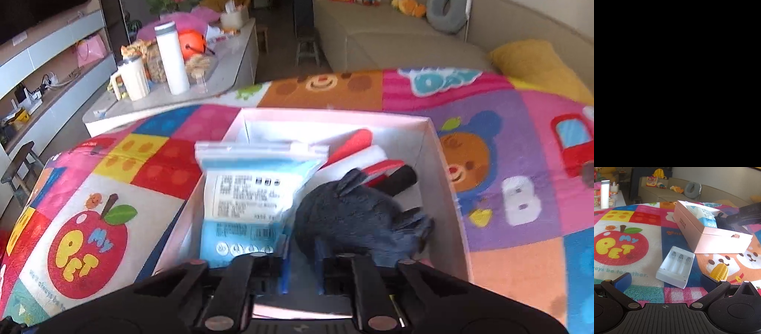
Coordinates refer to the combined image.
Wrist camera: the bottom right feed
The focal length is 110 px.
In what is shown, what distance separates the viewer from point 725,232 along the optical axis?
23.1 cm

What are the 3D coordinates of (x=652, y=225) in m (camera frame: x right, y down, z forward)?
(-0.072, -0.072, 0.298)

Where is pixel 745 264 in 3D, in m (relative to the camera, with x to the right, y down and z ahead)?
(0.194, 0.040, 0.261)

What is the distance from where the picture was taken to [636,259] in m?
0.18

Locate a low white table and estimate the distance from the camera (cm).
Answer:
[618, 200], 85.4 cm

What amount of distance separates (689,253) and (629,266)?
0.11m

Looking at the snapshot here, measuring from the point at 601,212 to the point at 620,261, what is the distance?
269mm

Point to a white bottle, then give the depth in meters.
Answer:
[605,194], 0.546 meters

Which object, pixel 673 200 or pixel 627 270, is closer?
pixel 627 270

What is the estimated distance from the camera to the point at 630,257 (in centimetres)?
18.1

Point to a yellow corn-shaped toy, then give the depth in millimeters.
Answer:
[720, 270], 170 millimeters

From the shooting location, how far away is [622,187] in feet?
9.84

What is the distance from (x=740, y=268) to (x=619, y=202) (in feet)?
3.38

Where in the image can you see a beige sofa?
(679,193)

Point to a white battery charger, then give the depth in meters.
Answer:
(675, 267), 0.170 meters

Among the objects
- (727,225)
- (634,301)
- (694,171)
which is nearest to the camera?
(634,301)

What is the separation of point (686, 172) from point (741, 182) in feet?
4.35

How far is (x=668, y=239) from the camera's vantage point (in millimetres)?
259

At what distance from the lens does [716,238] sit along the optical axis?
0.23m

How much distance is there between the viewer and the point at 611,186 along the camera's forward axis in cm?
106.0

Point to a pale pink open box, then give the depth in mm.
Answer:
(695, 227), 230 mm

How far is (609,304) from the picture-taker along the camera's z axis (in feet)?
0.17

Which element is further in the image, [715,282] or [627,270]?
[627,270]
